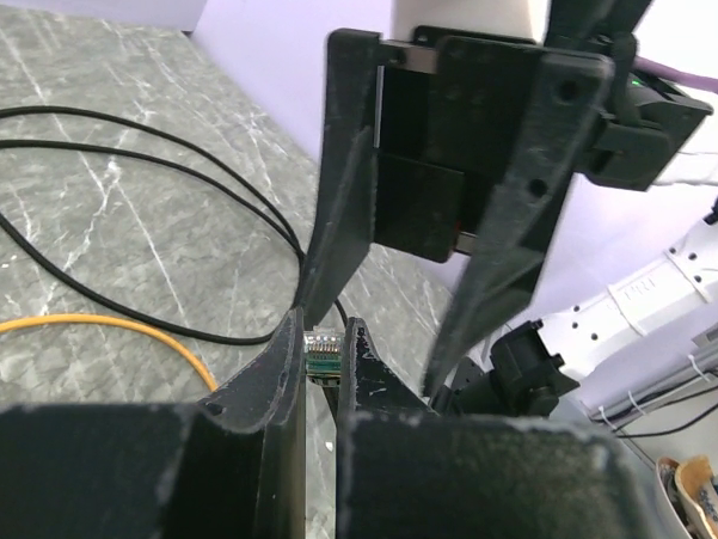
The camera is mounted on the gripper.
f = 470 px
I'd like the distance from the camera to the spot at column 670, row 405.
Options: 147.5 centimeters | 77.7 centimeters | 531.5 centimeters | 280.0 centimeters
77.7 centimeters
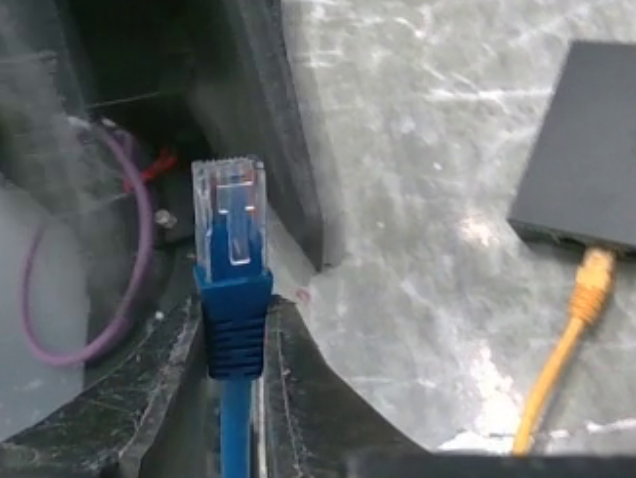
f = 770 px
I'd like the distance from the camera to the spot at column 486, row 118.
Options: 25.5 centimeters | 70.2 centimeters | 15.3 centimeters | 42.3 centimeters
42.3 centimeters
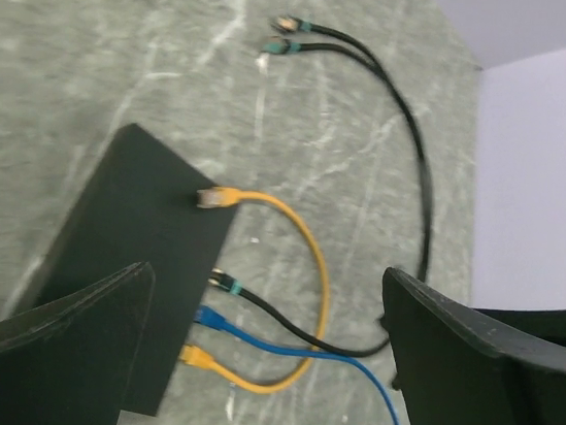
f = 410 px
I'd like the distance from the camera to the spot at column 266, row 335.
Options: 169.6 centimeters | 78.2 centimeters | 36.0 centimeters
36.0 centimeters
